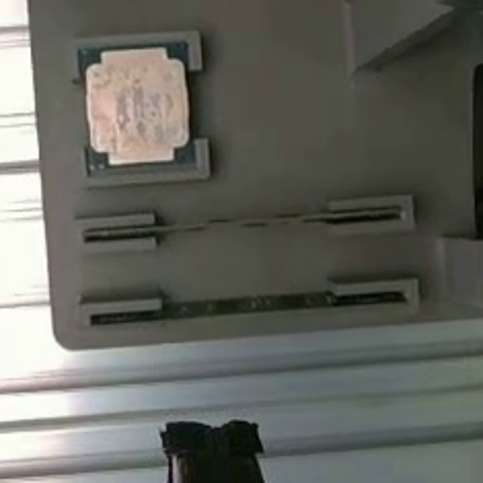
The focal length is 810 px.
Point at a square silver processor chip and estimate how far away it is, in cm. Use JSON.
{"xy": [136, 97], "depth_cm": 34.9}
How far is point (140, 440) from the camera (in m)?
0.374
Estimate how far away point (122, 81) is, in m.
0.349
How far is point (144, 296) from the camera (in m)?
0.350
